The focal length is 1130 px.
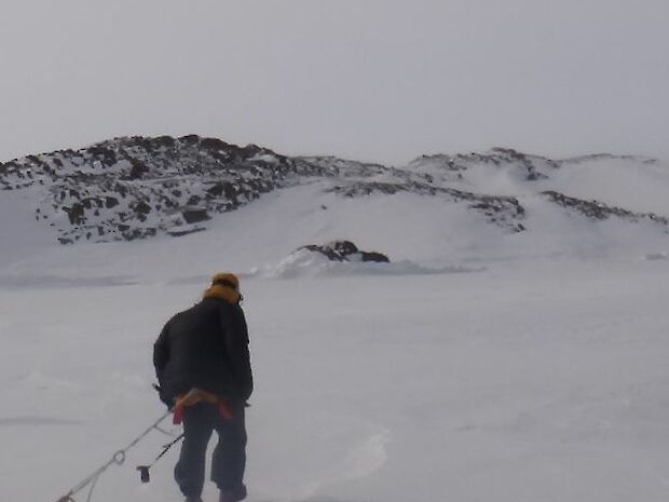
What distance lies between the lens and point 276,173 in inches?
2381

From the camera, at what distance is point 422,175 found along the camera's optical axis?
80331mm

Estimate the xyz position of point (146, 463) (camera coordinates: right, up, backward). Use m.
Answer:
(-1.37, -1.57, -8.30)

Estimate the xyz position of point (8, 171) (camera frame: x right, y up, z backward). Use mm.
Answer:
(-14822, 3668, -50337)

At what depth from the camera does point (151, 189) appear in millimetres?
51032

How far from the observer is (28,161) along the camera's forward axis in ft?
177

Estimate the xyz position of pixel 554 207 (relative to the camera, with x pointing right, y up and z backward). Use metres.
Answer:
(9.91, 2.04, -56.47)

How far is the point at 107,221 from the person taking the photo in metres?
45.9

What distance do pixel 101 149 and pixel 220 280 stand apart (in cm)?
5263

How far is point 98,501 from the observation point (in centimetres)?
683

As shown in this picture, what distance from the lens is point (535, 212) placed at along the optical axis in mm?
54524

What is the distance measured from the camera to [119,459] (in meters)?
6.79

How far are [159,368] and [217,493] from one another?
2.79ft

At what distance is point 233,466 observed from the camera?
6.63 m
